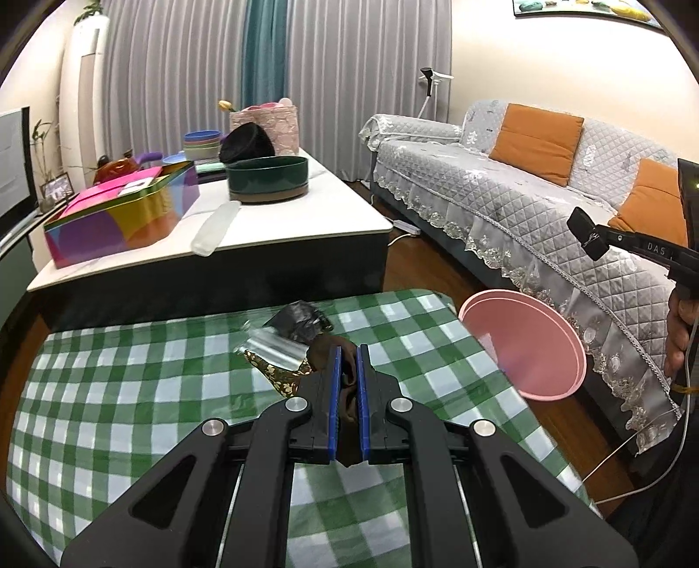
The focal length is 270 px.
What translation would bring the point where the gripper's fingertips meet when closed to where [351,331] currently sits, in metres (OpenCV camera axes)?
(0.003, 0.022, 0.191)

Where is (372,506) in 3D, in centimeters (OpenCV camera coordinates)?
(1.8, 17.3, 15.7)

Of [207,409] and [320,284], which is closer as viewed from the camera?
[207,409]

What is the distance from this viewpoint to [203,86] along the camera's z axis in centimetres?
135.8

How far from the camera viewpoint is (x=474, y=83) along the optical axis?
1.510 meters

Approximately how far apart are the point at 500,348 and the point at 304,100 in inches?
81.33

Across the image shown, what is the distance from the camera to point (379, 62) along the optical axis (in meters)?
1.622

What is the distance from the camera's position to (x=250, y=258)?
295mm

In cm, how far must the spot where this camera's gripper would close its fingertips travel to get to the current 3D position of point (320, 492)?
13.7

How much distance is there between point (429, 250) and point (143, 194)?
1128 millimetres

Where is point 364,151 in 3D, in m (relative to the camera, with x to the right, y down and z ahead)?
(0.124, -1.112, 2.057)

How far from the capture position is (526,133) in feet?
3.342

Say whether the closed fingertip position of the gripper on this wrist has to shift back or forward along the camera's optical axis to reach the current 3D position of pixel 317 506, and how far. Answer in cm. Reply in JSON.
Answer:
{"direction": "forward", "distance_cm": 2.5}

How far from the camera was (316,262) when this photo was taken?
0.324m

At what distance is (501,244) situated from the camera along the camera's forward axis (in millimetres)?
744

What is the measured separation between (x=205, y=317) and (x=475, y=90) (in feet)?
7.557

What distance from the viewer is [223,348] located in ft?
0.939

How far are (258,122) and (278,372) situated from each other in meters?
0.775

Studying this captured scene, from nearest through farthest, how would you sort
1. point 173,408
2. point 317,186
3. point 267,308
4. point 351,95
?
1. point 173,408
2. point 267,308
3. point 317,186
4. point 351,95

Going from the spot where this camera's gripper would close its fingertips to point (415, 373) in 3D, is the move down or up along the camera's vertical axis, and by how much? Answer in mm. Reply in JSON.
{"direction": "down", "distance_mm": 60}

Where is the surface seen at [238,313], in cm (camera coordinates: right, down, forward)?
(-14.4, 3.6, 32.7)

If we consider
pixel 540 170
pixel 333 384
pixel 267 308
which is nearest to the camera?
pixel 333 384

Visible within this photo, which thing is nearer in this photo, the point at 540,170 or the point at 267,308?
the point at 267,308

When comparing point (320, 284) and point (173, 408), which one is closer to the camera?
point (173, 408)

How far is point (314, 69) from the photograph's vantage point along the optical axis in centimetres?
155.7

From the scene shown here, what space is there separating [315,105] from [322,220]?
1926mm

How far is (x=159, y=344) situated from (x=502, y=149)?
5.364 ft
